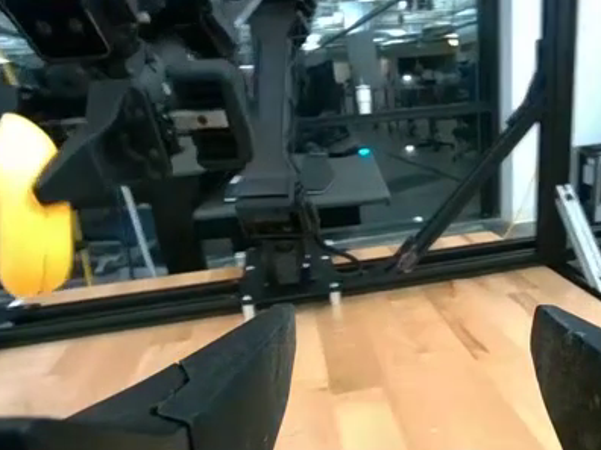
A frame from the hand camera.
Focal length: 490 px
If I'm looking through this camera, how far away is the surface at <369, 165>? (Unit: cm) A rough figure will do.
It's about 113 centimeters away.

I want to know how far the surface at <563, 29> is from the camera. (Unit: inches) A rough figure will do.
The depth is 21 inches.

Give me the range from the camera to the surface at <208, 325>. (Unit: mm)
About 601 millimeters from the camera.

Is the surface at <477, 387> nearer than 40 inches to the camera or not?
Yes

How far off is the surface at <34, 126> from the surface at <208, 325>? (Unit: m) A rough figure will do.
Estimated: 0.37 meters.

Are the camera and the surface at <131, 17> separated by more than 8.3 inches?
Yes

